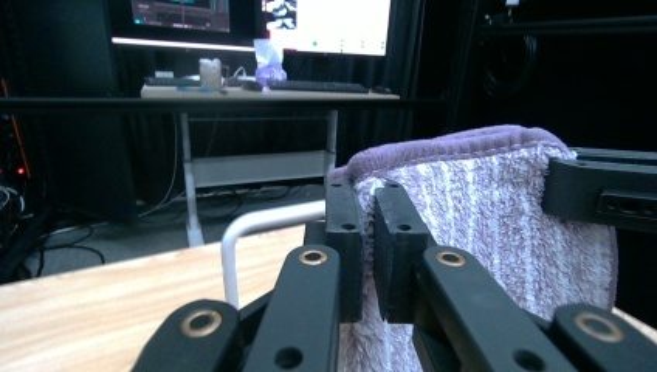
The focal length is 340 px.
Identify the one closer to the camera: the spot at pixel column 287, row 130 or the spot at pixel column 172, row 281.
The spot at pixel column 172, row 281
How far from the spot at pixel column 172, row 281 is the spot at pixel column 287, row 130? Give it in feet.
5.8 ft
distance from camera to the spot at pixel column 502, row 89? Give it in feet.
4.4 ft
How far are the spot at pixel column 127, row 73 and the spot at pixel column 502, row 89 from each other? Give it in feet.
5.8 ft
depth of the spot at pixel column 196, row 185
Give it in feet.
5.4 ft
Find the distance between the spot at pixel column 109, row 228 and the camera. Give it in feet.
5.6 ft
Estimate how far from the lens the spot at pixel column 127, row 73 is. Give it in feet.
5.6 ft
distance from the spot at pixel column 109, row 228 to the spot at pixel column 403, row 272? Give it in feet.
6.5 ft
